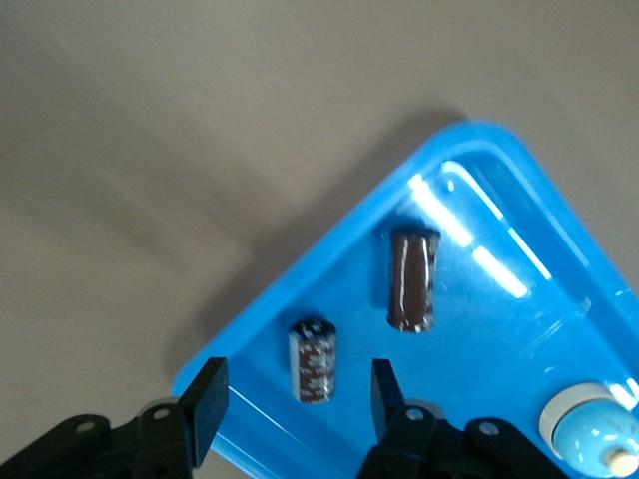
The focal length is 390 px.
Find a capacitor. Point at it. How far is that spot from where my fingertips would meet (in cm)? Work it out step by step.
Where the fingertips would meet: at (298, 390), depth ≈ 16.4 cm
Capacitor: at (312, 360), depth ≈ 23.4 cm
Forward = object depth - fingertip depth = 23.4 - 16.4 = 7.0 cm
Right of the fingertips ≈ 0.4 cm
Down from the fingertips ≈ 0.9 cm
Distance = sqrt(forward^2 + right^2 + down^2) = sqrt(7.0^2 + 0.4^2 + 0.9^2) = 7.1 cm
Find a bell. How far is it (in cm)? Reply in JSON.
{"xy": [590, 436], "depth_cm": 26.5}
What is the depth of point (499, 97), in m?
0.222
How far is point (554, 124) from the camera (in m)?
0.229
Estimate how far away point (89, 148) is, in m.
0.217
